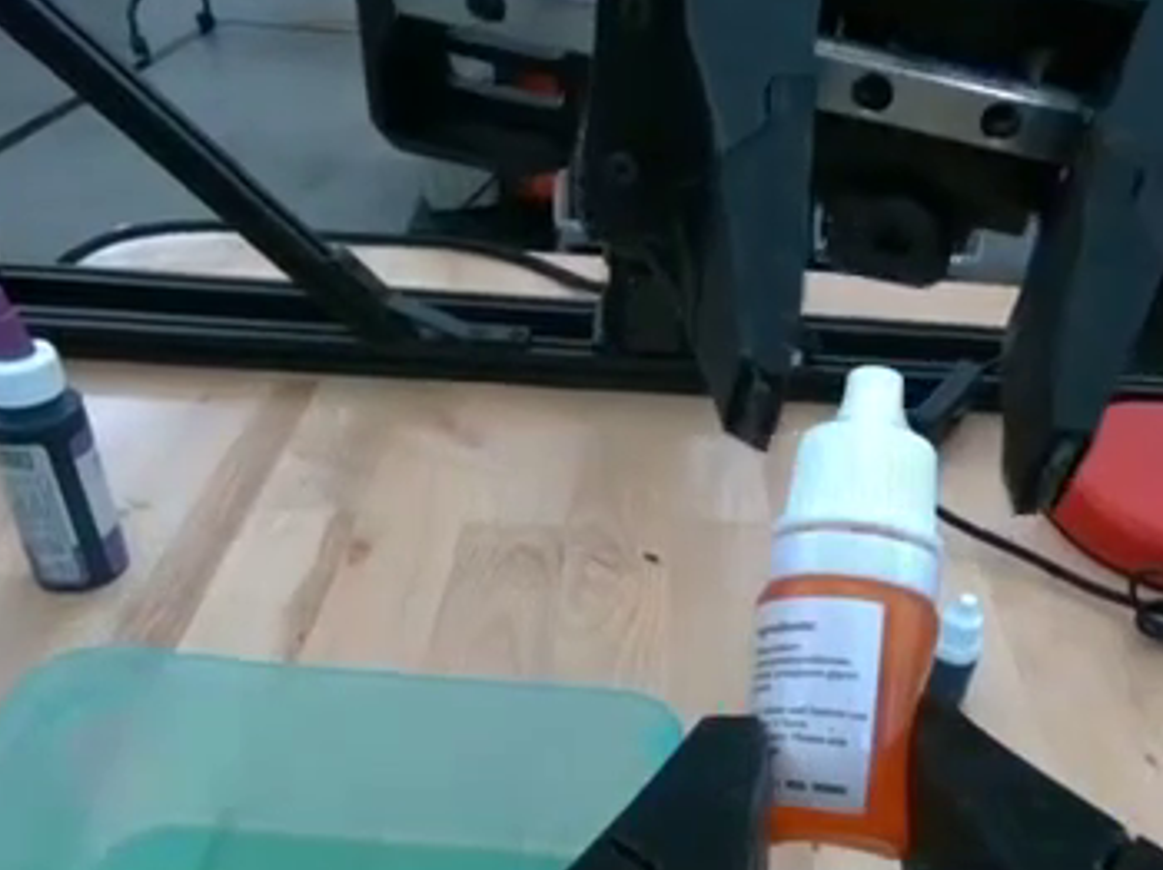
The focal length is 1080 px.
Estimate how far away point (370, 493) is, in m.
0.489
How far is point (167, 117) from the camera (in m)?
0.494
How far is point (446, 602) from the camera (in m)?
0.434
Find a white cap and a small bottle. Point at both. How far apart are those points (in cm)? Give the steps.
White cap: pixel (868, 466), depth ≈ 10.8 cm
Small bottle: pixel (845, 615), depth ≈ 9.8 cm
Difference in the image plane ≈ 1.5 cm
Depth difference = 10.8 - 9.8 = 1.0 cm
Straight-line distance = √(difference in the image plane² + depth difference²) = √(1.5² + 1.0²) = 1.8 cm
